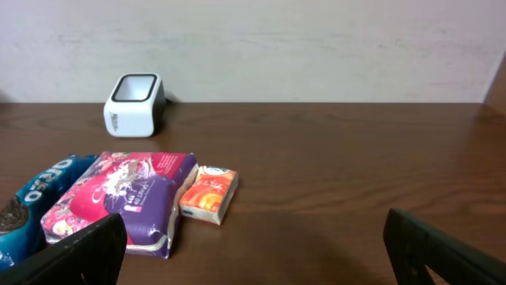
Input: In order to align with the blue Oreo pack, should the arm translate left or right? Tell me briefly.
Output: left
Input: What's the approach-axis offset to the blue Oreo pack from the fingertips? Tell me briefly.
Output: 13.7 cm more.
